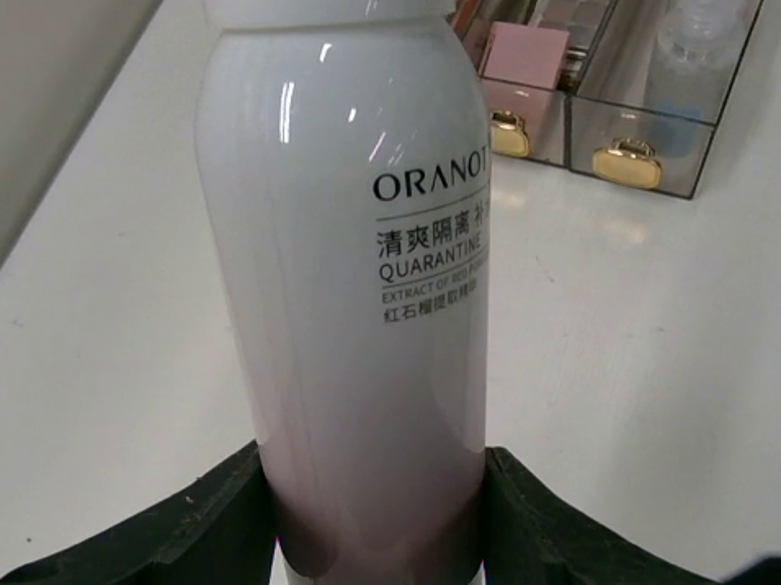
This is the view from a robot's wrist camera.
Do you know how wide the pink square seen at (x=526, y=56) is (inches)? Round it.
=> 2 in
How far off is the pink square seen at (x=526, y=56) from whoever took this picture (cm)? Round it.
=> 40 cm
